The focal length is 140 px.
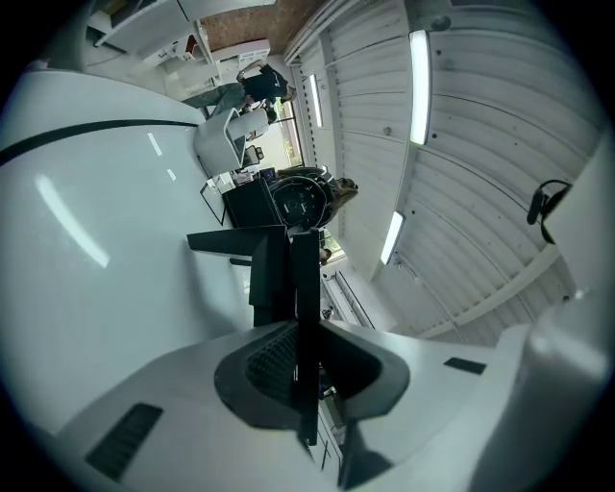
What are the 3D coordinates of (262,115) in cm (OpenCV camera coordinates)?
(-9.7, -29.4, 24.8)

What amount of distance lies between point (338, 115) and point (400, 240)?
300.9cm

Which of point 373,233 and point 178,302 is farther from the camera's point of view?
point 373,233

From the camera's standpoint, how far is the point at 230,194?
0.886 ft

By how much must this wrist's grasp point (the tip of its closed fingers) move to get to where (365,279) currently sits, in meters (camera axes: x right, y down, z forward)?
(1.769, 0.881, 4.034)

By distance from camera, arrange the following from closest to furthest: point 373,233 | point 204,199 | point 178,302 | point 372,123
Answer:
point 178,302 < point 204,199 < point 372,123 < point 373,233

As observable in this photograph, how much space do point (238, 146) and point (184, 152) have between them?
0.554 feet

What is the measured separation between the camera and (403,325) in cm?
301.4

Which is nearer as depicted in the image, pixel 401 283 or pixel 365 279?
pixel 401 283

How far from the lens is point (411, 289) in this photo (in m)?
2.612

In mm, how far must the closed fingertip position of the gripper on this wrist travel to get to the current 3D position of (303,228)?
779

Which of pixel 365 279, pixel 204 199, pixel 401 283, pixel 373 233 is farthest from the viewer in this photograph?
pixel 365 279

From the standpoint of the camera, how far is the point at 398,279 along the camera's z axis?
9.761ft

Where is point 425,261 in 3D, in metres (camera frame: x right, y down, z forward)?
(2.043, 0.235, 2.091)

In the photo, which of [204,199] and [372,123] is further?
[372,123]

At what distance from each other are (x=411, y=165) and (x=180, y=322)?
2513 millimetres

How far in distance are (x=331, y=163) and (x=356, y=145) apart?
40.38 inches

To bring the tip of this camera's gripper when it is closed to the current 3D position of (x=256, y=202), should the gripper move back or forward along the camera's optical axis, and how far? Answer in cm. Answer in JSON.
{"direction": "forward", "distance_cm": 17.0}

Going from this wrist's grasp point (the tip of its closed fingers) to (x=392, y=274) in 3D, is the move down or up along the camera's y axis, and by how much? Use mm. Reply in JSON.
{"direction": "down", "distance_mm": 570}

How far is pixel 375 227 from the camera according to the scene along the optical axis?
320.8 cm

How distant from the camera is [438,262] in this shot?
181.8 centimetres

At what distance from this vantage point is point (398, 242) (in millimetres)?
2618

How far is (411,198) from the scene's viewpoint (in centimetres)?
193.7

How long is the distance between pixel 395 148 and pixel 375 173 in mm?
715

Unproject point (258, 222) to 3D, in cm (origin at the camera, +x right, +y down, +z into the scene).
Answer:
(-10.1, -5.3, 28.9)

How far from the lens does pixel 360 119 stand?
210.5 centimetres

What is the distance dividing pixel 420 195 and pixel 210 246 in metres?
2.540
